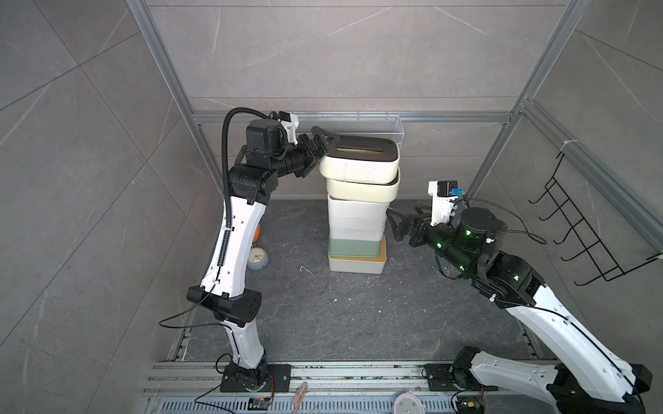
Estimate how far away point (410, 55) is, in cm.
78.8
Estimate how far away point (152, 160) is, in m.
0.745
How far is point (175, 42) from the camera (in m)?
0.767
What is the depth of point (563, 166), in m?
0.757
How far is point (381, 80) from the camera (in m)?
0.837
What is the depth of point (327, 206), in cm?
74.3
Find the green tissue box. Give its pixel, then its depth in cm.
(337, 247), 90.2 cm
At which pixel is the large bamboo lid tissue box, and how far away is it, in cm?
(361, 265), 96.2 cm
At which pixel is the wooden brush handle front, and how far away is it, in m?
(304, 387), 0.727 m
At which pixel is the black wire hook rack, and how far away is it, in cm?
(608, 270), 59.9 cm
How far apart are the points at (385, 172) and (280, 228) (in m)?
0.644
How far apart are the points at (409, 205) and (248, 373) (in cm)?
93.0
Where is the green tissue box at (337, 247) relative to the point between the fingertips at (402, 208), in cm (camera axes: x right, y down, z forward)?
-15.6, 12.7, 29.7
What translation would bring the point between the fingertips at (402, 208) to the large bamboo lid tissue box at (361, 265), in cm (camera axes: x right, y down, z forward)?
-6.4, 20.2, 35.7
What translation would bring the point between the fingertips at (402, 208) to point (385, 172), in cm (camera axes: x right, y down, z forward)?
-3.9, -8.9, 1.2
